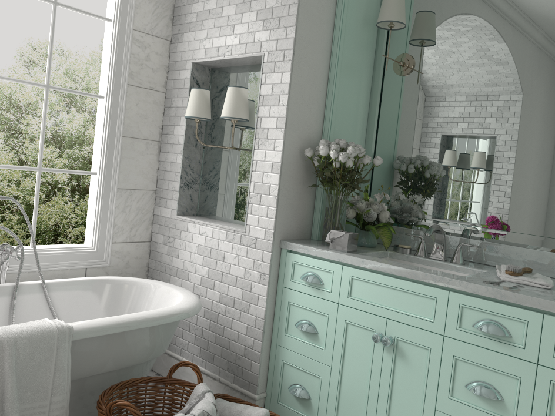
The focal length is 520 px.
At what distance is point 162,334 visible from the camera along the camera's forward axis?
280 centimetres

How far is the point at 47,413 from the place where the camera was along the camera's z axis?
222cm

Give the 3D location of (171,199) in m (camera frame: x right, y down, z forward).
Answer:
(-0.76, -0.06, 3.74)

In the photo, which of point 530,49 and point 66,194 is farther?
point 66,194

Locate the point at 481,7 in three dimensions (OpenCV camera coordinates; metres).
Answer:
(1.22, -1.19, 3.08)

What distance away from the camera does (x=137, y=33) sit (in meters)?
3.58

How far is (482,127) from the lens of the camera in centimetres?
308

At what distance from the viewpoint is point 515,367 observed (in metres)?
2.26

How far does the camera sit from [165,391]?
258 cm

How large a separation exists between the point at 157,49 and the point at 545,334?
3.00m

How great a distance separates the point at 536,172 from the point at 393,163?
88 centimetres

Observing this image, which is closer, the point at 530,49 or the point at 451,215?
the point at 530,49

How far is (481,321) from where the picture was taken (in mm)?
2355

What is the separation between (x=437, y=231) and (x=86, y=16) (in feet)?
24.9

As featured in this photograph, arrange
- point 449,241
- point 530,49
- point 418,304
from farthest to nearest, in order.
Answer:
point 449,241, point 530,49, point 418,304

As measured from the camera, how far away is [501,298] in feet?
7.52

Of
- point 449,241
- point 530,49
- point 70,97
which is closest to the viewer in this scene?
point 530,49

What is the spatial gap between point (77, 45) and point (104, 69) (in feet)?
18.5

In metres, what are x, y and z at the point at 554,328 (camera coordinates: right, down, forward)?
(1.13, 0.49, 2.16)

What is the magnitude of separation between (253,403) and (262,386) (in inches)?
4.4

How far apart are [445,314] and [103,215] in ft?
7.59

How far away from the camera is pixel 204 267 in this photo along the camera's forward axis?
3.49 metres
